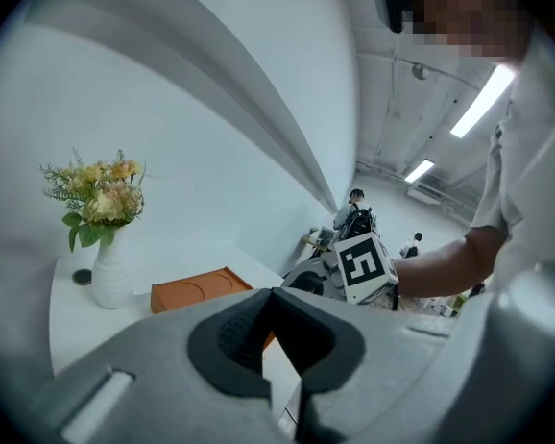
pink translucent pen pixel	Not in this picture.
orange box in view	Yep.
